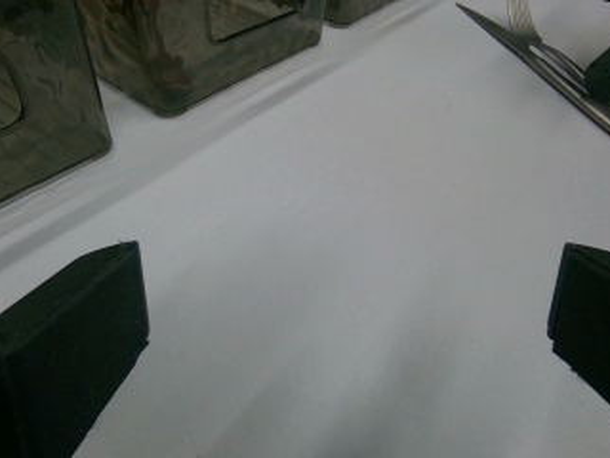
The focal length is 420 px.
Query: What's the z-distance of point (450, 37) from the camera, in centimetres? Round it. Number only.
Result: 35
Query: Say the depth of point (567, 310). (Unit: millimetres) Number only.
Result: 81
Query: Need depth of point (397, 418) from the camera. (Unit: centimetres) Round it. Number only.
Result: 13
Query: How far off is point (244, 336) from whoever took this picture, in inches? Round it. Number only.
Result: 6
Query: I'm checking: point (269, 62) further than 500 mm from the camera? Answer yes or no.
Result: no
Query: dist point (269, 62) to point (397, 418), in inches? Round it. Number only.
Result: 9
